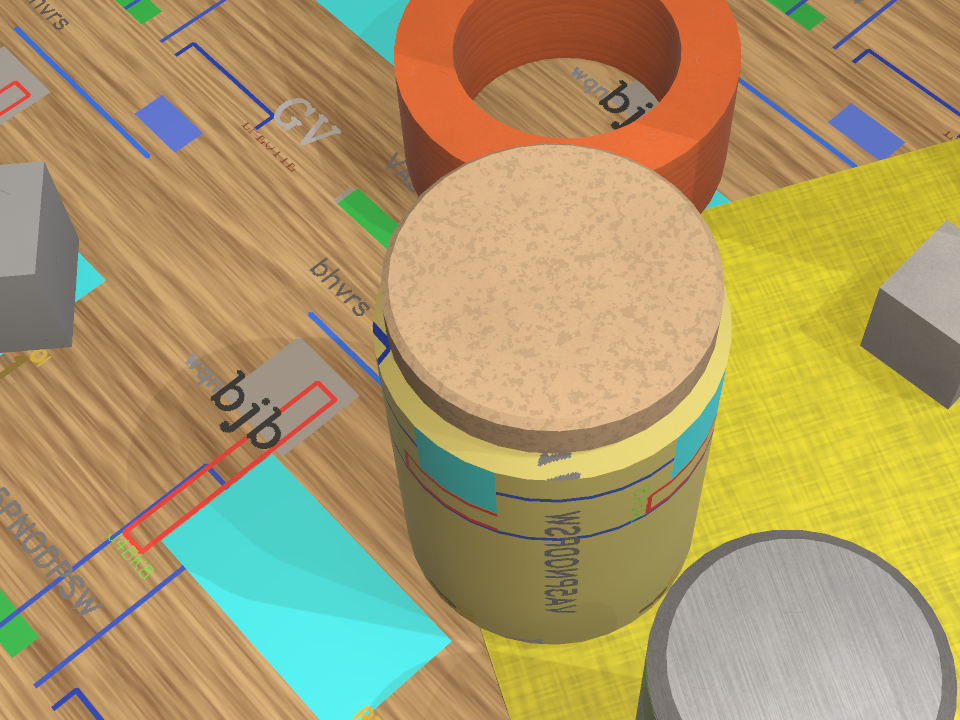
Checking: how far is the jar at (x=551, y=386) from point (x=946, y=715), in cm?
approx. 11.0 centimetres
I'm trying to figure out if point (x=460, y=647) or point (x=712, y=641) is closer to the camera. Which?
point (x=712, y=641)
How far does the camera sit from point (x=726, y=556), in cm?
approx. 34.5 centimetres
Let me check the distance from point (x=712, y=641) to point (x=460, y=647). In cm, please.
approx. 14.5 centimetres
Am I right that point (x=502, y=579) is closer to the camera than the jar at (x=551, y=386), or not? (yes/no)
no
